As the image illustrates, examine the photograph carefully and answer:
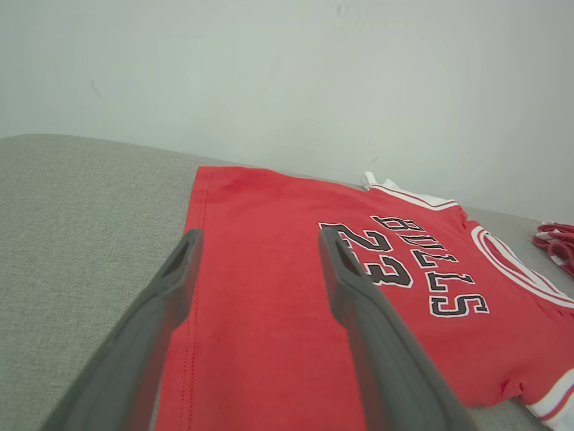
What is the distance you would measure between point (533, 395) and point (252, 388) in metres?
0.205

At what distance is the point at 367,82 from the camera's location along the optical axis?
545 millimetres

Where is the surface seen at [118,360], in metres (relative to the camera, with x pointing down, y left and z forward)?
(0.030, 0.035, 0.058)

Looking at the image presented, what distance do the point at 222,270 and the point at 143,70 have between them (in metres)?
0.426

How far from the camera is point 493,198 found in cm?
74.9

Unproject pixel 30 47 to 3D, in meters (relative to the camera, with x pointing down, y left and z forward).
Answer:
(-0.279, 0.424, 0.415)

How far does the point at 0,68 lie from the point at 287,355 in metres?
0.639

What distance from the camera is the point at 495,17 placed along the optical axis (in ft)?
1.702

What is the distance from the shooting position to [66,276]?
19.0cm

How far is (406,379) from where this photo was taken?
0.059 metres

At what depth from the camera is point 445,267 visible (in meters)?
0.312

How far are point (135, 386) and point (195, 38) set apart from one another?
1.745 ft

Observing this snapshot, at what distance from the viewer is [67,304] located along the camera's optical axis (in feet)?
0.579

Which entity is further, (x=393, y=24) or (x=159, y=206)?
(x=393, y=24)

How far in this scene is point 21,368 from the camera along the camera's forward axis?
143mm

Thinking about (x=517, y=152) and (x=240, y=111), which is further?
(x=517, y=152)

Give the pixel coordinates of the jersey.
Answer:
[290, 296]

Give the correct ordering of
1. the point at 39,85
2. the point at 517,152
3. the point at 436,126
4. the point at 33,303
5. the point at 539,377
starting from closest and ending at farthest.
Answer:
the point at 33,303 → the point at 539,377 → the point at 39,85 → the point at 436,126 → the point at 517,152
